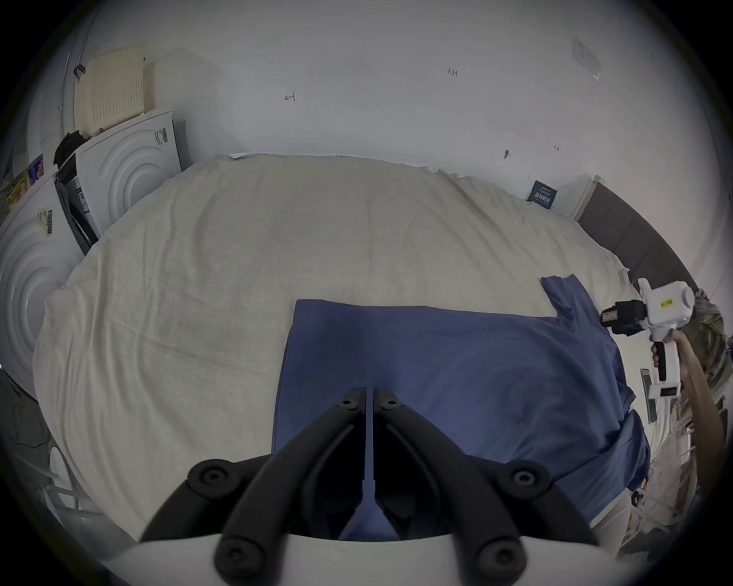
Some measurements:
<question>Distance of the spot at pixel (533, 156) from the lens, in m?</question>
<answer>0.702 m</answer>
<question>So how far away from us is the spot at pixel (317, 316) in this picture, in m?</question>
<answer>0.242 m</answer>
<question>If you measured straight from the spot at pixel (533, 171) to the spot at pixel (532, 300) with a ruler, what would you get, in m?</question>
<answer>0.919 m</answer>
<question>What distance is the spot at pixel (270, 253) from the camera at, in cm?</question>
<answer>30.5 cm</answer>
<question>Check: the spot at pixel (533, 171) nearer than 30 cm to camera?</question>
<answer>no</answer>
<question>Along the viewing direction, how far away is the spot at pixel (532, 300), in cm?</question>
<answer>31.9 cm</answer>
